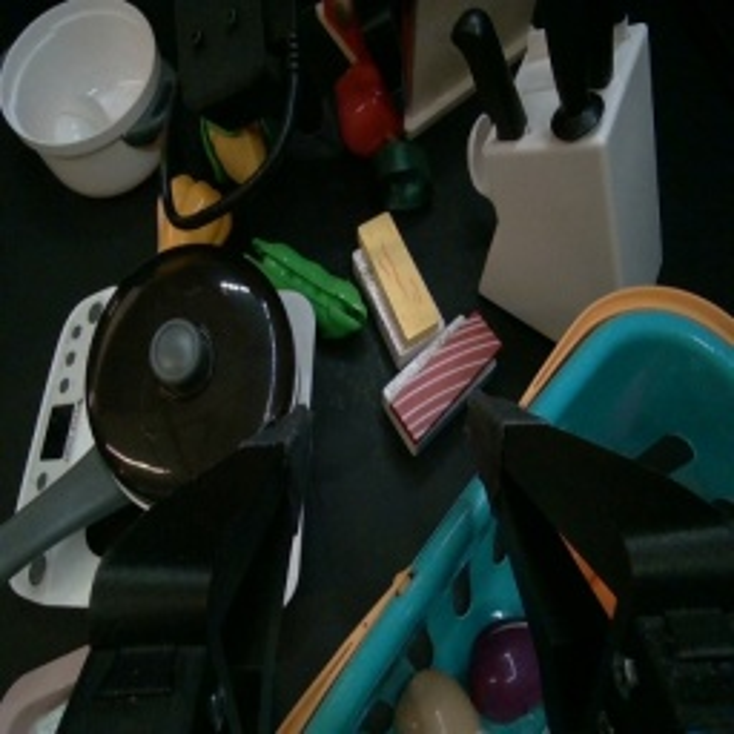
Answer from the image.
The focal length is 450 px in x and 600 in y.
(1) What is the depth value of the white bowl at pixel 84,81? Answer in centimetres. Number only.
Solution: 37.7
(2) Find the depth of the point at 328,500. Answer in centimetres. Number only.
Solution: 28.7
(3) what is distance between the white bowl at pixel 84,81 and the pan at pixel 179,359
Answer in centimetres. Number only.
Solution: 27.3
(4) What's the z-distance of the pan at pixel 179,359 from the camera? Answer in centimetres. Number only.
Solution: 22.9
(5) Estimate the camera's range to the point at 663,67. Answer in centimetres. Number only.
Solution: 40.4
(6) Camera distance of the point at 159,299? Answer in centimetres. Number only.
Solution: 25.2
